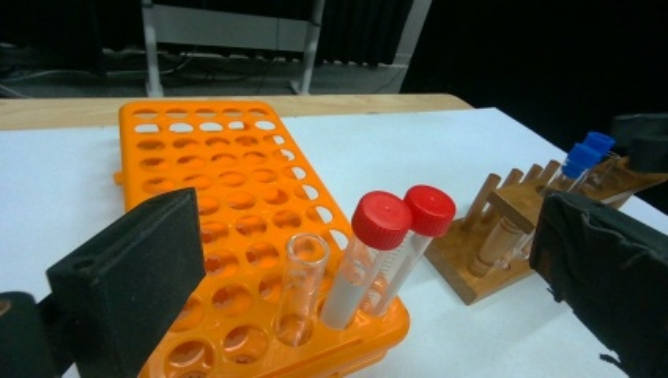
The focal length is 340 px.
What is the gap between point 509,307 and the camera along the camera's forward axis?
26.2 centimetres

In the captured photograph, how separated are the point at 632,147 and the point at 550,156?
0.991 ft

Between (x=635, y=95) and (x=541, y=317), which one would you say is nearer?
(x=541, y=317)

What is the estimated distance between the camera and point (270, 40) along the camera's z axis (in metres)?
1.70

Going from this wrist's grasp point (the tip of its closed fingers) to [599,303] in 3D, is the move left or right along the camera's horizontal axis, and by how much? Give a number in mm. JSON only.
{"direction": "right", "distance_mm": 43}

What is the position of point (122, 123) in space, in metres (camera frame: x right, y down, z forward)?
(-0.156, -0.049, 0.250)

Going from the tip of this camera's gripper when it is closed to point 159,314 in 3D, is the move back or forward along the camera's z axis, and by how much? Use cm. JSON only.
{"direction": "back", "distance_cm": 4.5}

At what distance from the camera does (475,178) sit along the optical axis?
40.5 centimetres

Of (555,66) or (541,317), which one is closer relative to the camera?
(541,317)

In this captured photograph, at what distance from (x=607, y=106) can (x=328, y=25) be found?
1.72m

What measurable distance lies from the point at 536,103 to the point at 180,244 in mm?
1230

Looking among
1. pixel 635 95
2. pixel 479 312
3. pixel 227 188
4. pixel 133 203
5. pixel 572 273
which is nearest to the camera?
pixel 572 273

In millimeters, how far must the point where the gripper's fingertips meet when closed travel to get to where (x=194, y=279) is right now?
55

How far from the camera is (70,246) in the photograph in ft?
0.71

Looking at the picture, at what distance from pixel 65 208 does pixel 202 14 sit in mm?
1520

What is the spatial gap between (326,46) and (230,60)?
63.7 cm

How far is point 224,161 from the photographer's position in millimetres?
246

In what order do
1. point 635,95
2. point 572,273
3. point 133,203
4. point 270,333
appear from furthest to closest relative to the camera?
point 635,95 > point 133,203 > point 270,333 > point 572,273

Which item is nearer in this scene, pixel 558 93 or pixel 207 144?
pixel 207 144

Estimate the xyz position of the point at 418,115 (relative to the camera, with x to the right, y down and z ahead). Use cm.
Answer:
(12.6, -11.0, 51.1)

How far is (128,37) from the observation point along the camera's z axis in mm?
1801

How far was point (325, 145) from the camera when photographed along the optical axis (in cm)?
38.3

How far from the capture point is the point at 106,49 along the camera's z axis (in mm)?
1795

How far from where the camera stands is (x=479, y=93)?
126.5 cm

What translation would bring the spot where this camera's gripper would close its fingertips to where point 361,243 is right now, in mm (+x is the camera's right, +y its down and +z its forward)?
(1, 12, 13)

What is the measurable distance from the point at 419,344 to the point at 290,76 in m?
2.06

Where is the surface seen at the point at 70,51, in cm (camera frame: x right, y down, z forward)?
(-106.5, -55.9, 136.8)
